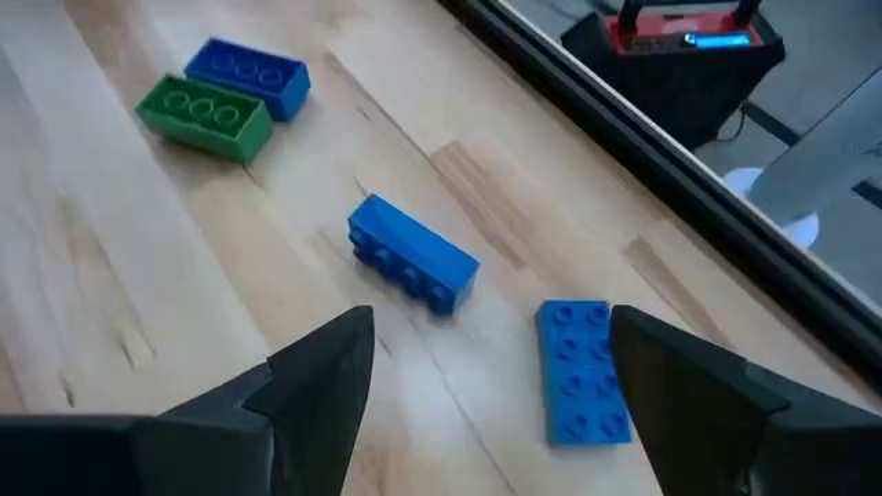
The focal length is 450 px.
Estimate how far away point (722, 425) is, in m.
0.067
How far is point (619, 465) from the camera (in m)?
0.202
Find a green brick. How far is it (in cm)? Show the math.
Location: (210, 117)
Endpoints: (147, 96), (267, 136)
Size in pixels = √((267 − 147)² + (136 − 96)²) = 126 px
Real size ≈ 6.9 cm
Distance = focal length × real size ÷ size in pixels = 450 × 6.9 ÷ 126 = 24.6 cm
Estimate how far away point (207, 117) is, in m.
0.250
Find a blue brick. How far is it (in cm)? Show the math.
Location: (586, 411)
Endpoints: (576, 300), (590, 444)
Size in pixels = √((590 − 576)² + (444 − 300)²) = 145 px
Real size ≈ 6.4 cm
Distance = focal length × real size ÷ size in pixels = 450 × 6.4 ÷ 145 = 19.9 cm
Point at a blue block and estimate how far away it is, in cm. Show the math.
Location: (418, 261)
Endpoints: (351, 216), (466, 293)
Size in pixels = √((466 − 351)² + (293 − 216)²) = 138 px
Real size ≈ 6.6 cm
Distance = focal length × real size ÷ size in pixels = 450 × 6.6 ÷ 138 = 21.5 cm
